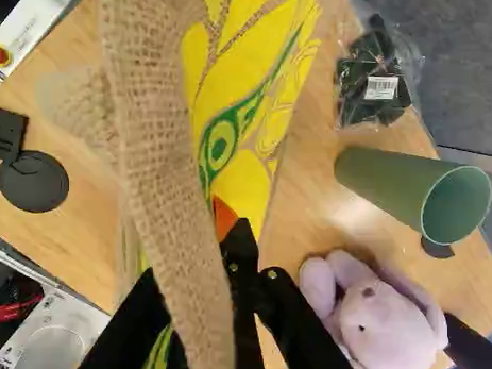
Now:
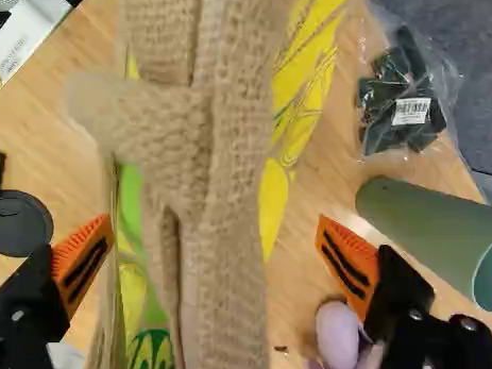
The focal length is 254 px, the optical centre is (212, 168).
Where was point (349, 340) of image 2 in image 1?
[326, 289]
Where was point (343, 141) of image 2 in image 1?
[324, 115]
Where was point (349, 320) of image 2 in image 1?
[326, 272]
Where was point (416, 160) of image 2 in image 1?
[386, 132]
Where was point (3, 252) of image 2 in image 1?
[22, 207]
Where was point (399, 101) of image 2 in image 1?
[370, 78]
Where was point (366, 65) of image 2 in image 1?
[343, 47]
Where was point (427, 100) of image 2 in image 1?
[395, 79]
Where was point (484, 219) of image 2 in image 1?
[430, 167]
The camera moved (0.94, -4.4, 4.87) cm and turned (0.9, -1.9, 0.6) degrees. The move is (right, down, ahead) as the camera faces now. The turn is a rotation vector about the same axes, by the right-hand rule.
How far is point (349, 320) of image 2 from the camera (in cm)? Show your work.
In image 1: (326, 272)
Lens distortion: small
With the camera's turn undone = (326, 272) rotated by (-0.9, 1.9, -0.6) degrees = (338, 277)
Parallax in y = 277 - 320 = -43 px
Pixels from centre = 277 - 168 = 109 px
Depth = (focal length · move down - pixels from centre · move ahead) / parallax = (254 · (-4.4) - 109 · 4.87) / (-43) = (-1117.6 - 530.83) / (-43) = -1648.43 / (-43) = 38.3 cm
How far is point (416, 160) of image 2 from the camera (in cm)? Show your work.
In image 1: (386, 132)
Lens distortion: small
With the camera's turn undone = (386, 132) rotated by (-0.9, 1.9, -0.6) degrees = (398, 133)
Parallax in y = 133 - 160 = -27 px
Pixels from centre = 133 - 168 = -35 px
Depth = (focal length · move down - pixels from centre · move ahead) / parallax = (254 · (-4.4) - (-35) · 4.87) / (-27) = (-1117.6 - (-170.45)) / (-27) = -947.15 / (-27) = 35.1 cm
